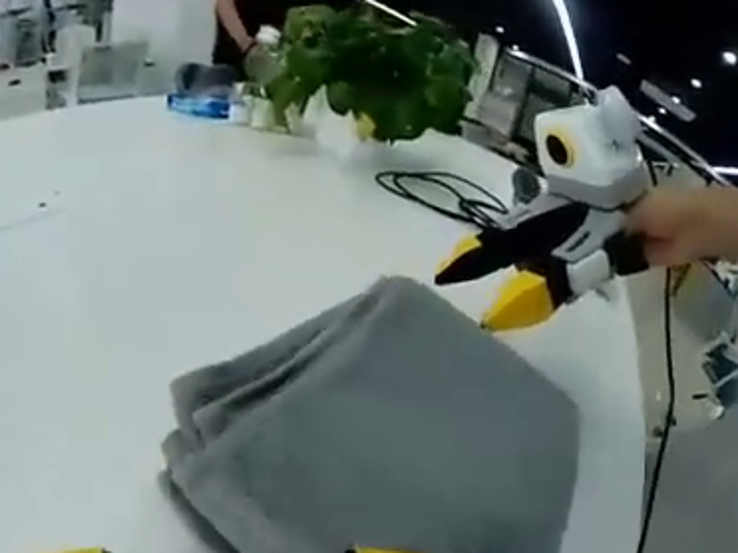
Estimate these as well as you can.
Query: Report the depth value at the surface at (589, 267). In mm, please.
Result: 259 millimeters
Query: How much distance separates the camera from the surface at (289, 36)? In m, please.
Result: 0.690 meters
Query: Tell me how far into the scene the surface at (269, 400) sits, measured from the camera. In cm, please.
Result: 17.0 centimeters
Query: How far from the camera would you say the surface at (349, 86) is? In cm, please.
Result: 62.6 centimeters
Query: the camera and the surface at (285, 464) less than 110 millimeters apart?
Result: No
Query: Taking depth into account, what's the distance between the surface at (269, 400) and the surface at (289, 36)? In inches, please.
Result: 28.7 inches
